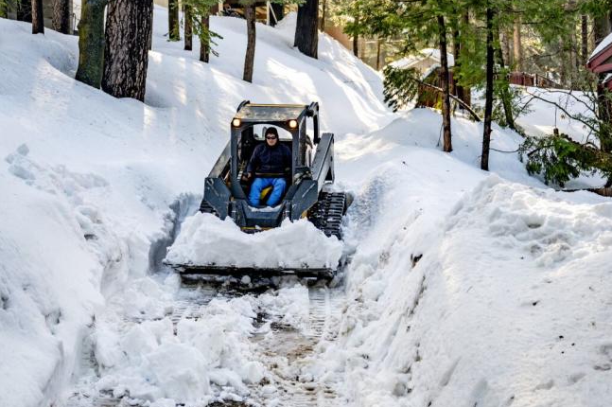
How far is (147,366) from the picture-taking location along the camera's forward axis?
22.7 ft

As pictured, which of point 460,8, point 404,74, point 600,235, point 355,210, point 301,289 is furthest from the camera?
point 404,74

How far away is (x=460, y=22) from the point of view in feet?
60.4

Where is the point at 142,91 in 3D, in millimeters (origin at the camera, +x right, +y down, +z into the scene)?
(-3596, -2460, 18290)

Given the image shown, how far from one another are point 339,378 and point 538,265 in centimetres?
203

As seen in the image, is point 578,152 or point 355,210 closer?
point 355,210

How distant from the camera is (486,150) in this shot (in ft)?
63.3

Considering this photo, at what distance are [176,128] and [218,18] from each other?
19082 mm

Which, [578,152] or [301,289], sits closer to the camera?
[301,289]

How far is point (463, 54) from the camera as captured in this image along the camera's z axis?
18697 millimetres

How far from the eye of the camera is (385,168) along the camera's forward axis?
15096mm

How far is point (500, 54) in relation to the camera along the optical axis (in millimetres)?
19157

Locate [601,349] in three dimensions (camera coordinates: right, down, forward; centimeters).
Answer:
(168, 83, 467)

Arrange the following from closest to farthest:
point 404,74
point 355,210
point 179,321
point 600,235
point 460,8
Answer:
point 600,235 < point 179,321 < point 355,210 < point 460,8 < point 404,74

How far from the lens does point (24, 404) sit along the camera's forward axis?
5672 mm

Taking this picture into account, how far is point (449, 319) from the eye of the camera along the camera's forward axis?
6065mm

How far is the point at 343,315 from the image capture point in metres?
8.87

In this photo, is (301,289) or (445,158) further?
(445,158)

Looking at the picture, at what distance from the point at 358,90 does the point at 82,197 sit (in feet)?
73.3

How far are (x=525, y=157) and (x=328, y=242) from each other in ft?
38.3

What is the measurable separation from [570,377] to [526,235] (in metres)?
2.58

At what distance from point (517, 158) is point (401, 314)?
14.8 m

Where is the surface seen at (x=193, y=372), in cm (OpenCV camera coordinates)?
(-92, 138, 671)
